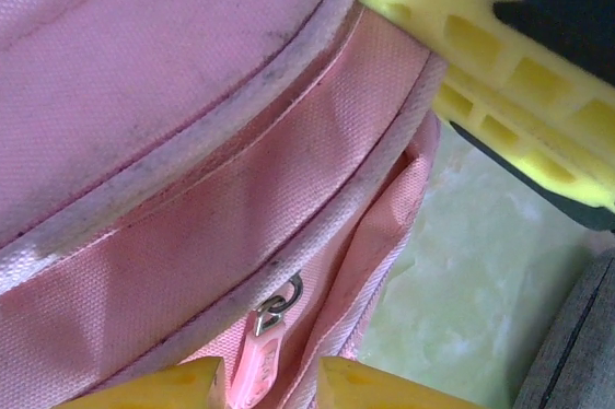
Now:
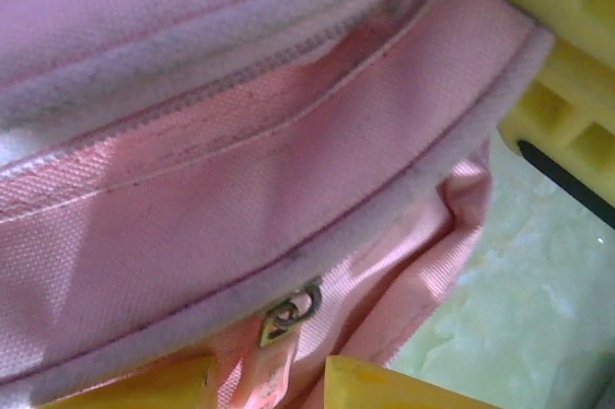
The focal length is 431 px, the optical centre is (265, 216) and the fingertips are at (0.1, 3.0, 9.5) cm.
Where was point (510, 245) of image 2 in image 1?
[467, 157]
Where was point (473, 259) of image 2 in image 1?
[429, 182]
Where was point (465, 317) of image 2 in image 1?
[425, 241]
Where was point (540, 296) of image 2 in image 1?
[502, 206]
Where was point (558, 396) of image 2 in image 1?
[527, 299]
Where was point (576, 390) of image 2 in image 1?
[545, 290]
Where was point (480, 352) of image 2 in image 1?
[443, 273]
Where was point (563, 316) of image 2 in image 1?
[528, 220]
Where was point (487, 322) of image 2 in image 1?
[448, 241]
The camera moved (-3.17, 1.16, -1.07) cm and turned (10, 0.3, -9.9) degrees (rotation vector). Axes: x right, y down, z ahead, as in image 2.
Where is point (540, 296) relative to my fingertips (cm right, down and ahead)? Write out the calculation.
Match in image 1: (502, 206)
Lens distortion: small
Without the rotation = (502, 206) rotated by (-10, -0.3, 9.9) degrees = (495, 323)
Disparity in x = 495 - 540 = -45 px
Pixels from centre = 495 - 265 = 230 px
Depth = (focal length * move right - pixels from centre * move ahead) / disparity = (431 * (-3.17) - 230 * (-1.07)) / (-45) = (-1366.27 - (-246.1)) / (-45) = -1120.17 / (-45) = 24.9 cm
Right of the camera = (x - centre x) * depth / focal length = (540 - 265) * 24.9 / 431 = 15.9 cm
Down from the camera = (y - centre y) * depth / focal length = (296 - 216) * 24.9 / 431 = 4.6 cm
Offset = (right, down, depth) - fingertips = (15.9, 4.6, 24.9) - (0.1, 3.0, 9.5) = (15.8, 1.6, 15.4) cm
Between the fingers? no
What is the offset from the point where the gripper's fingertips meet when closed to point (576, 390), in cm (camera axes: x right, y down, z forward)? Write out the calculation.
Match in image 1: (545, 290)
Lens distortion: small
Without the rotation = (545, 290) rotated by (-10, -0.3, 9.9) degrees = (533, 421)
Disparity in x = 533 - 576 = -43 px
Pixels from centre = 533 - 265 = 268 px
Depth = (focal length * move right - pixels from centre * move ahead) / disparity = (431 * (-3.17) - 268 * (-1.07)) / (-43) = (-1366.27 - (-286.76)) / (-43) = -1079.51 / (-43) = 25.1 cm
Right of the camera ~ 18.3 cm
Down from the camera ~ 10.3 cm
Offset = (right, down, depth) - fingertips = (18.3, 10.3, 25.1) - (0.1, 3.0, 9.5) = (18.2, 7.3, 15.6) cm
Between the fingers? no
